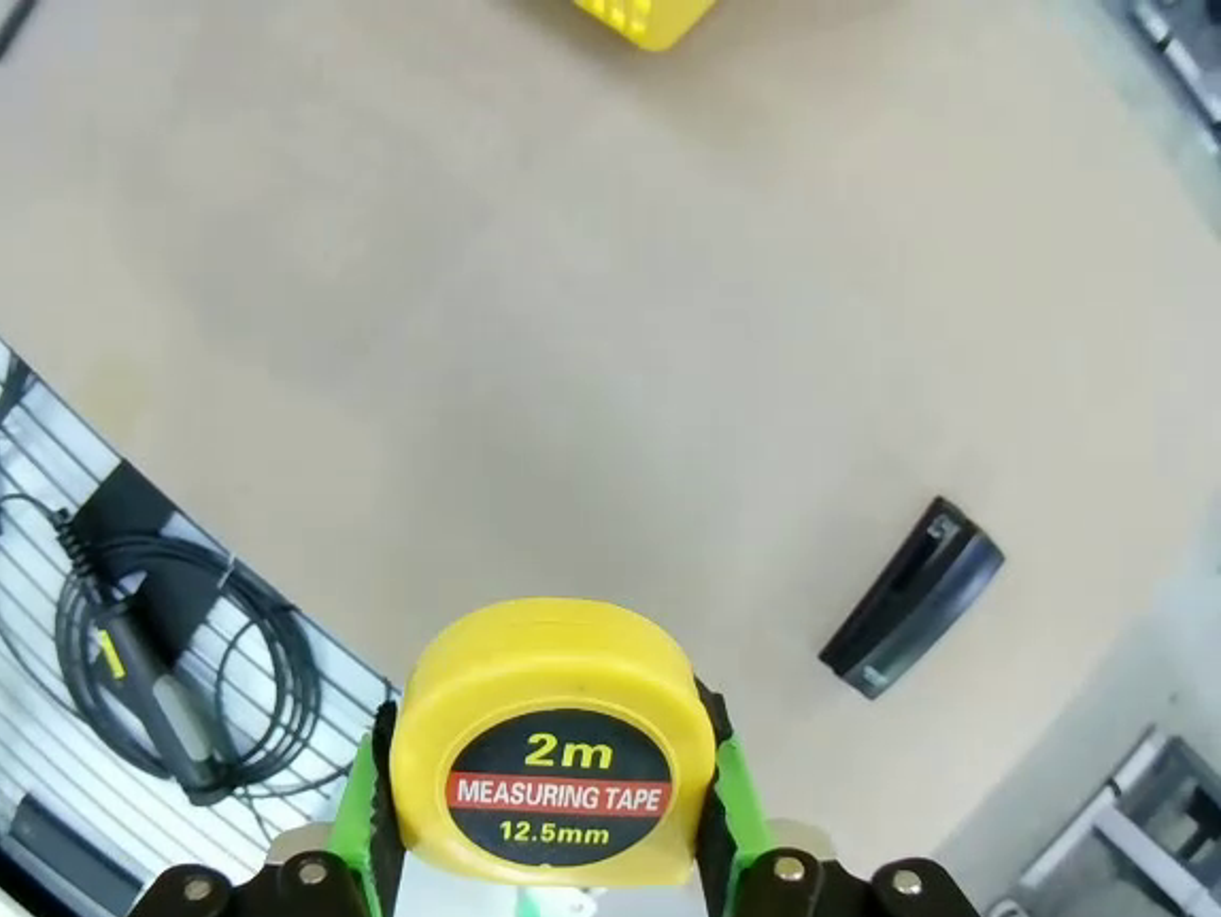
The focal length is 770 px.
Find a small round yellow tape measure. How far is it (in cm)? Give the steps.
Position in the image: (552, 754)
Edges: (392, 741), (713, 741)
Size in pixels = 713 − 392 = 321 px
Real size ≈ 5.1 cm
Distance from the camera = focal length × real size / size in pixels = 770 × 5.1 / 321 = 12.2 cm
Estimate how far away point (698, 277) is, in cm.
38.3
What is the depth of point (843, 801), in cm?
44.8
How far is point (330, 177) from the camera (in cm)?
37.1
